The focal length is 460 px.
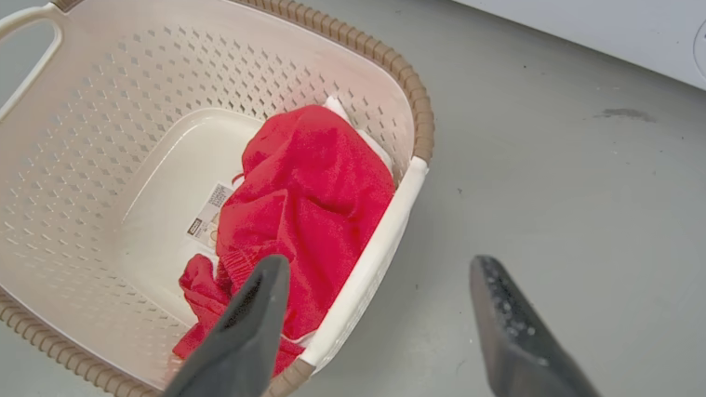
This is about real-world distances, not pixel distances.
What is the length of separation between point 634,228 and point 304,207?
268 millimetres

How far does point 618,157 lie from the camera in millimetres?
388

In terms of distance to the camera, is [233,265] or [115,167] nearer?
[233,265]

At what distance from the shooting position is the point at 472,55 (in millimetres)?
448

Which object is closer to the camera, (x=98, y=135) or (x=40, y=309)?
(x=40, y=309)

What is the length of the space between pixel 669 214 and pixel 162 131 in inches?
18.12

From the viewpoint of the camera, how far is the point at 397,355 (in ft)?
1.15

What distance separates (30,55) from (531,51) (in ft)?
1.75

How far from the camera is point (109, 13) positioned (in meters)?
0.39

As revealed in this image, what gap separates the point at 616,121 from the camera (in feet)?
1.31

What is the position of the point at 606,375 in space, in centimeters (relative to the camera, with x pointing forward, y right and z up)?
(32.3, 18.9, -13.1)

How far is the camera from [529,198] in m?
0.39

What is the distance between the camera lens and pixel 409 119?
29.6 centimetres

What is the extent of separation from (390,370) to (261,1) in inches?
10.98

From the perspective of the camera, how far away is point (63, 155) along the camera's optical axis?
40.9cm

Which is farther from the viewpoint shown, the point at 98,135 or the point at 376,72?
the point at 98,135

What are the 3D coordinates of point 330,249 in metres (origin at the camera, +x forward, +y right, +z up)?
(0.306, -0.015, -0.034)

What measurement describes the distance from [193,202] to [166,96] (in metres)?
0.11

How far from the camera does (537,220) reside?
377mm

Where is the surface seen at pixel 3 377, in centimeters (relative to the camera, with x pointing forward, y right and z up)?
(39.4, -31.0, -15.7)

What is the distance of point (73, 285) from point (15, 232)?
66mm
